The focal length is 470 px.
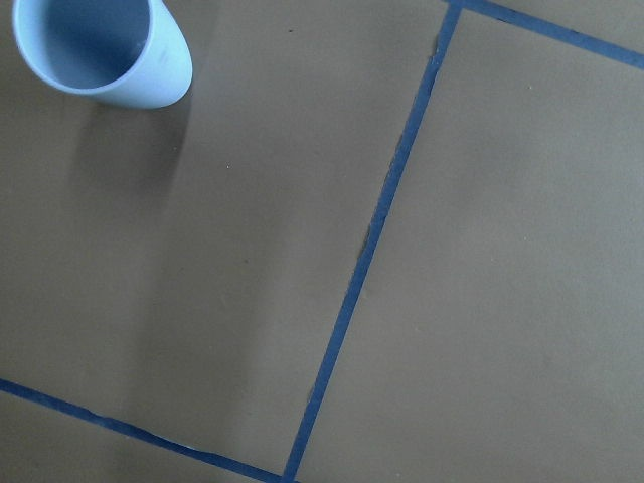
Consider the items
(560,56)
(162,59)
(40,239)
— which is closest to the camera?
(162,59)

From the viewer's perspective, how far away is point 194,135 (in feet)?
1.162

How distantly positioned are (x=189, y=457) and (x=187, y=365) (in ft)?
0.251

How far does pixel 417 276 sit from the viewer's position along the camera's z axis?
357mm

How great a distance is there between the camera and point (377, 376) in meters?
0.365

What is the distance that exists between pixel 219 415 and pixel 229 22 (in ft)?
0.996

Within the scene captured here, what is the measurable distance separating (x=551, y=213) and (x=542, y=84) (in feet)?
0.315

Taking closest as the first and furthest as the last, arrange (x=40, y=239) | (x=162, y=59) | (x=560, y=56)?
(x=162, y=59)
(x=560, y=56)
(x=40, y=239)

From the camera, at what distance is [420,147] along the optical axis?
0.349m

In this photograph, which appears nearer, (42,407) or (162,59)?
(162,59)

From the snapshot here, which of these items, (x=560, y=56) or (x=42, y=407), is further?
(x=42, y=407)

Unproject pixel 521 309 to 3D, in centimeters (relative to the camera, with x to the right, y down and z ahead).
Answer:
(15.2, 5.3, 35.7)

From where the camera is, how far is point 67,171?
1.181 ft

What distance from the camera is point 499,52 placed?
13.43 inches

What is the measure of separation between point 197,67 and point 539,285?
307 millimetres

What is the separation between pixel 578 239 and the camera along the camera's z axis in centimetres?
35.1

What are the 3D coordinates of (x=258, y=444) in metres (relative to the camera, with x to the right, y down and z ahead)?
(-0.052, 0.164, 0.374)

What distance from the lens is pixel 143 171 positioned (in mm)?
358

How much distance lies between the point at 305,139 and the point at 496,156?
144 millimetres

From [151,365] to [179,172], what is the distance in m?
0.155

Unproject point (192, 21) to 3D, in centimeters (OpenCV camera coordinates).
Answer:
(-9.7, -16.3, 34.7)

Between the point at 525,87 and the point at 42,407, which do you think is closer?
the point at 525,87

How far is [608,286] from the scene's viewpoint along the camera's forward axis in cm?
35.3
